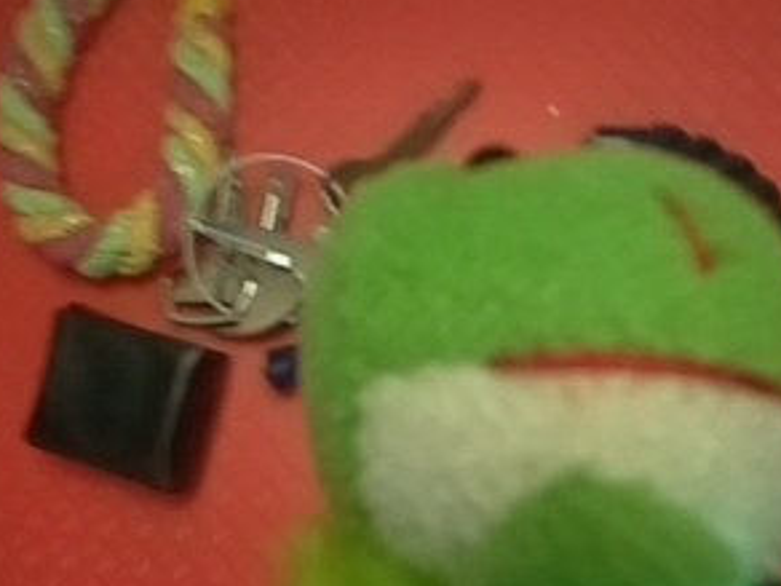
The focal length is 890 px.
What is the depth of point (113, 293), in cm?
26.3
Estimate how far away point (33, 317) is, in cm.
26.2
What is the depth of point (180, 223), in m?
0.261
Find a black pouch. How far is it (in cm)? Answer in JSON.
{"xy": [127, 405], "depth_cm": 24.4}
